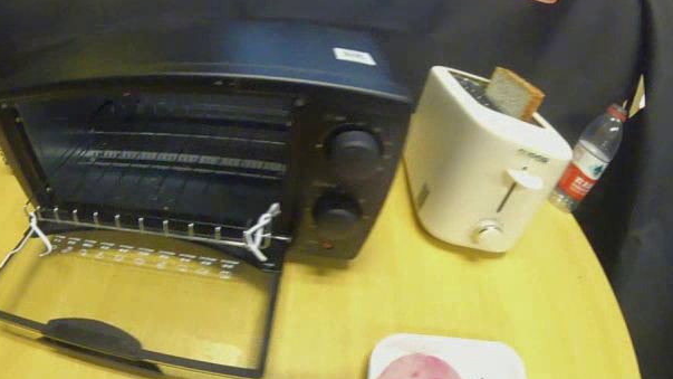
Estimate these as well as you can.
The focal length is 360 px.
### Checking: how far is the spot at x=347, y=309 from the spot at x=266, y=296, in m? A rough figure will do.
Just about 0.08 m.

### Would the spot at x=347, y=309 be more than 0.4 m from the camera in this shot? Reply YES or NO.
NO.

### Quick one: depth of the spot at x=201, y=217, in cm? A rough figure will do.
Roughly 30 cm from the viewpoint.

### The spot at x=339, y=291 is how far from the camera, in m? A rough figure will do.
0.33 m, roughly.

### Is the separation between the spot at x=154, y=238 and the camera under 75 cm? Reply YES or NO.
YES.

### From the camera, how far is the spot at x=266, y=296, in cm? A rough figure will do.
Approximately 30 cm.

